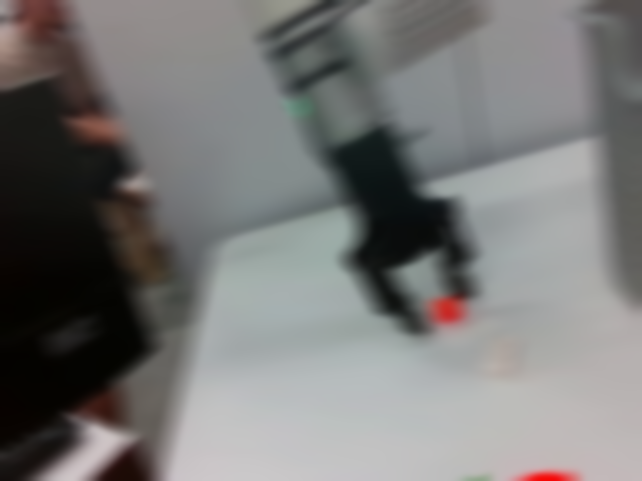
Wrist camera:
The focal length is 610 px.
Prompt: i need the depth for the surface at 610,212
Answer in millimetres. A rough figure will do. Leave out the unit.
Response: 408

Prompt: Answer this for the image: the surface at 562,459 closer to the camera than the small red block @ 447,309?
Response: yep

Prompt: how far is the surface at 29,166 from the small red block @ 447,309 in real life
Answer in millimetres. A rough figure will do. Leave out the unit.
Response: 409

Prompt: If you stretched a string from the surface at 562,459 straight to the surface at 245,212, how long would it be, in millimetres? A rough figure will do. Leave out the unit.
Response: 511

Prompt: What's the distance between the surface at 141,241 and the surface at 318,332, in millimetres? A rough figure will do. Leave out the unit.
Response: 2162

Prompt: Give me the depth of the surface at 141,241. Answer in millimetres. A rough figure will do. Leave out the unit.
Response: 2515

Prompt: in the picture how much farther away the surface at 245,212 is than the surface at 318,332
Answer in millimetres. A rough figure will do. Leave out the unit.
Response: 265

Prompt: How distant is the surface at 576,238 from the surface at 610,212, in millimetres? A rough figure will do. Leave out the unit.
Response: 103

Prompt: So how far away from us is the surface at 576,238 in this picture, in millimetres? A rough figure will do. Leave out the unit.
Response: 508

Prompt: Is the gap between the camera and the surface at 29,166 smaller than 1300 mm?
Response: yep

